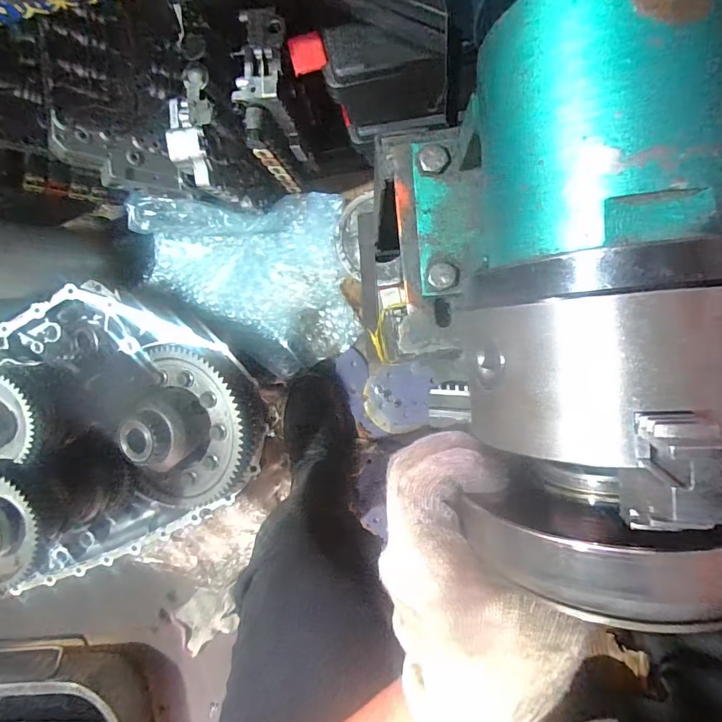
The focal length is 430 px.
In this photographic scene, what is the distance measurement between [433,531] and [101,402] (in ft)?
1.798

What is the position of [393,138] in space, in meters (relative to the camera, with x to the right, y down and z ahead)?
(0.023, -0.157, 0.304)

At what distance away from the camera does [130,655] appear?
0.827 meters

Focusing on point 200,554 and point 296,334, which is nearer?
point 296,334

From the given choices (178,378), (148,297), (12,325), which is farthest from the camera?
(148,297)

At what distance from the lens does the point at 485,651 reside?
190 millimetres

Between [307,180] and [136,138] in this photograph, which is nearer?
[136,138]

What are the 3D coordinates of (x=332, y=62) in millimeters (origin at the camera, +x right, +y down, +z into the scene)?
(-32, -328, 474)

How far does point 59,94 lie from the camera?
55.2 centimetres

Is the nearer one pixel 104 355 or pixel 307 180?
pixel 104 355

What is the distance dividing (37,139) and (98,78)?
0.386 feet

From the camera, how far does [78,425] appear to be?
554 mm

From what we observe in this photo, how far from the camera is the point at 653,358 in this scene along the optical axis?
0.556 ft

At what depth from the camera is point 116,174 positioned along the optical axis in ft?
1.958

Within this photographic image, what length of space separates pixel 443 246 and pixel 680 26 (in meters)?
0.156

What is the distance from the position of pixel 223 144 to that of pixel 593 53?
1.664ft

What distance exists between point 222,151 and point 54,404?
37.5 centimetres

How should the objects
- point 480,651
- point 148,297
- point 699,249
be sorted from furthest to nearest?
point 148,297
point 480,651
point 699,249

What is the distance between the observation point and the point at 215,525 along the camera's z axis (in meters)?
0.791

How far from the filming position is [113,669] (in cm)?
80.3

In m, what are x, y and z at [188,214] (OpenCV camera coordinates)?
(-0.267, -0.226, 0.669)

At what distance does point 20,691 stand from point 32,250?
2.572 feet

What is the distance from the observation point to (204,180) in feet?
1.753
